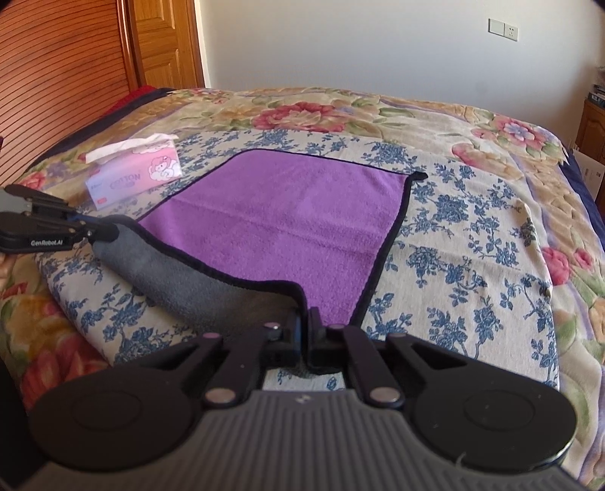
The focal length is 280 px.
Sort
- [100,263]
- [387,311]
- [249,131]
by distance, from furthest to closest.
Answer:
[249,131], [100,263], [387,311]

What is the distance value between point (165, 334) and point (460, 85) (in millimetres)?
1642

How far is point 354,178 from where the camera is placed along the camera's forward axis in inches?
14.34

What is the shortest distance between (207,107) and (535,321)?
961 millimetres

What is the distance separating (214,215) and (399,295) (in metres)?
0.215

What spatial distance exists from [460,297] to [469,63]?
58.97 inches

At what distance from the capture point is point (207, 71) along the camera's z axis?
5.484ft

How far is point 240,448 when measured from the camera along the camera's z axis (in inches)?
1.57

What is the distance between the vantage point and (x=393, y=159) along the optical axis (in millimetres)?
423

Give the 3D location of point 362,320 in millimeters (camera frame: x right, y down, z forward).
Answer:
(43, 54, 200)

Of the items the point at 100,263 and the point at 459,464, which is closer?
the point at 459,464

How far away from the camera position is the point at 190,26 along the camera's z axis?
52.99 inches

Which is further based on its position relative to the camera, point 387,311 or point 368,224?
point 368,224

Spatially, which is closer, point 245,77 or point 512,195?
point 512,195

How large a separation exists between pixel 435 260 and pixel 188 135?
627 mm

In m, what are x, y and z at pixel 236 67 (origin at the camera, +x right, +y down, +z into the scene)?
(-0.465, -1.241, 1.594)

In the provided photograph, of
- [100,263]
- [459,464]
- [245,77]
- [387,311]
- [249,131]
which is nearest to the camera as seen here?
[459,464]

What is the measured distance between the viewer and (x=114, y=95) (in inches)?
29.30

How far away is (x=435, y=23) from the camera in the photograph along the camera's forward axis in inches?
38.48

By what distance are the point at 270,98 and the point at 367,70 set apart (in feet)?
2.811

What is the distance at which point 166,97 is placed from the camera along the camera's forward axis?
828 mm

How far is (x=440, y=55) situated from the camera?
3.571ft

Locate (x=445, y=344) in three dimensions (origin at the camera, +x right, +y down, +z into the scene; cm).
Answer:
(10.6, 7.2, 18.1)
